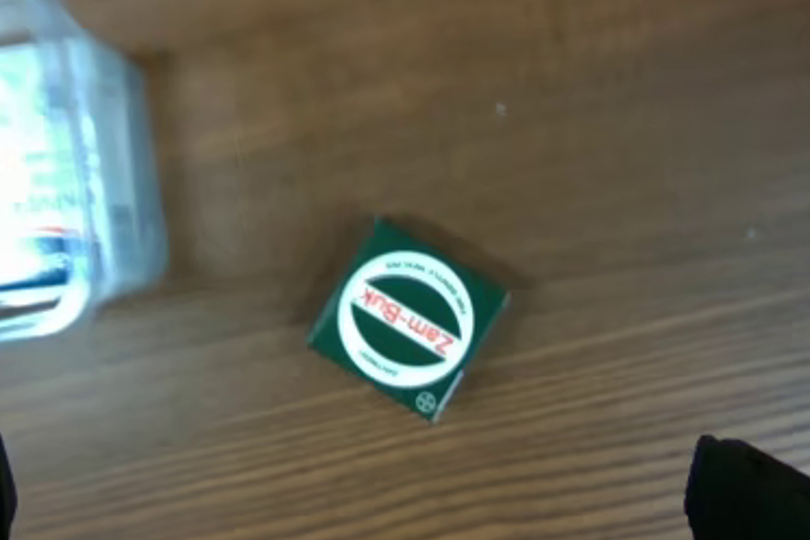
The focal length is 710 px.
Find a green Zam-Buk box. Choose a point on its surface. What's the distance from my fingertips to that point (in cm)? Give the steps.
Where the fingertips would meet: pixel (366, 468), depth ≈ 9.5 cm
Green Zam-Buk box: pixel (410, 312), depth ≈ 29.2 cm
Forward = object depth − fingertip depth = 29.2 − 9.5 = 19.7 cm
Right of the fingertips ≈ 1.8 cm
Down from the fingertips ≈ 0.8 cm
Distance = √(forward² + right² + down²) = √(19.7² + 1.8² + 0.8²) = 19.8 cm
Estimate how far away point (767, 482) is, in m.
0.079
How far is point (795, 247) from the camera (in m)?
0.299
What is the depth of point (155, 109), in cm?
33.2
